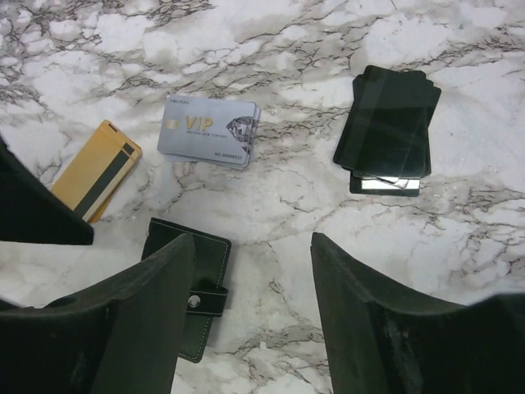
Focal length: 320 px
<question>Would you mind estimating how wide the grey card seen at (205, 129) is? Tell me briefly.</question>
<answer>That'd be about 5.4 centimeters.</answer>
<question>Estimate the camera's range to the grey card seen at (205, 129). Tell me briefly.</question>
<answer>It's roughly 28.7 centimeters from the lens.</answer>
